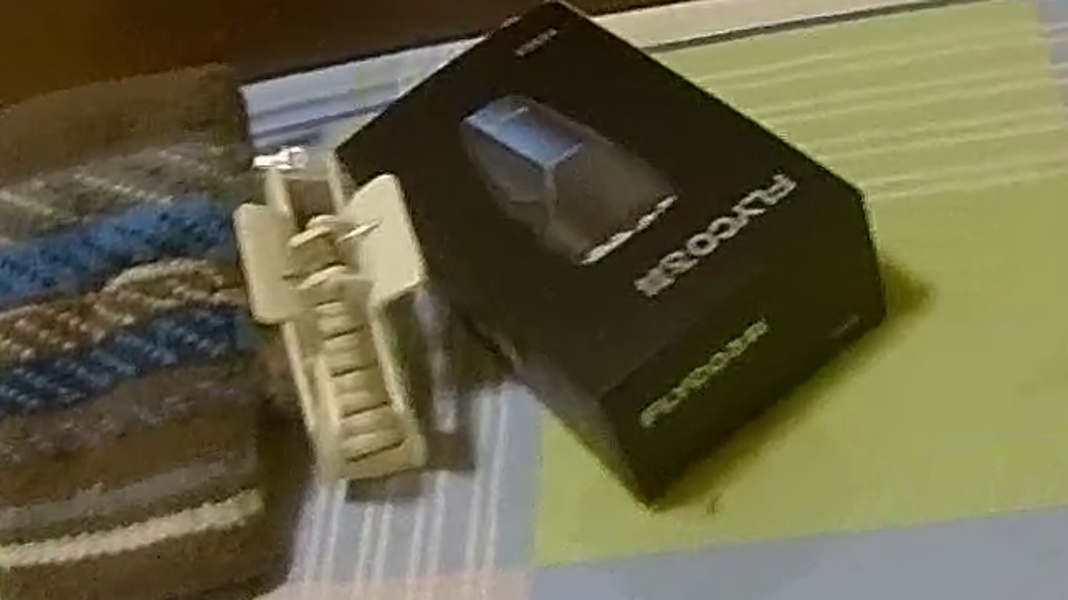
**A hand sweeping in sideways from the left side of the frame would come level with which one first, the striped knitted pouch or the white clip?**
The striped knitted pouch.

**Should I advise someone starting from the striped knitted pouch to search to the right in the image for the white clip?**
Yes.

